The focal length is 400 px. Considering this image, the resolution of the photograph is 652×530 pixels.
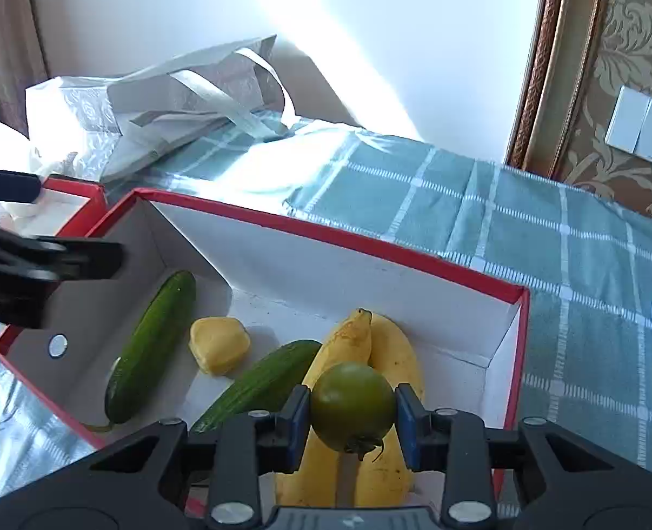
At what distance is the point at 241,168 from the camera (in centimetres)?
48.1

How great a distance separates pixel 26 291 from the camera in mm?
114

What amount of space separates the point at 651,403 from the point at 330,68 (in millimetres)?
675

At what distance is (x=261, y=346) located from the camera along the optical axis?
30.3cm

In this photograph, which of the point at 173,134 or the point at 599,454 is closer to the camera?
the point at 599,454

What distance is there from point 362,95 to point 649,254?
1.713 feet

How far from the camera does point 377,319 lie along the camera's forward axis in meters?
0.281

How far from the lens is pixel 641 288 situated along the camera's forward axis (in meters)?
0.330

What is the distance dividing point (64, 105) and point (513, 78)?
25.67 inches

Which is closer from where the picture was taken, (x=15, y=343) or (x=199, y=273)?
(x=15, y=343)

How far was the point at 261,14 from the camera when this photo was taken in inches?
24.66

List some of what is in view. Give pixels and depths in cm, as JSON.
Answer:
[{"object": "smooth green tomato", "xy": [352, 405], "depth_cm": 12.4}]

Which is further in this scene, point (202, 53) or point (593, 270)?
point (202, 53)

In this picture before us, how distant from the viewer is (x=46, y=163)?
0.462 meters

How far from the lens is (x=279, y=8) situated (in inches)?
23.95

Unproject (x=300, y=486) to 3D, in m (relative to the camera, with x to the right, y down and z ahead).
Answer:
(-0.016, 0.121, 0.199)

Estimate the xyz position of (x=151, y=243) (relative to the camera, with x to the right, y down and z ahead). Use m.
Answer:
(-0.157, -0.021, 0.341)

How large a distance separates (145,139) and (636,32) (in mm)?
653
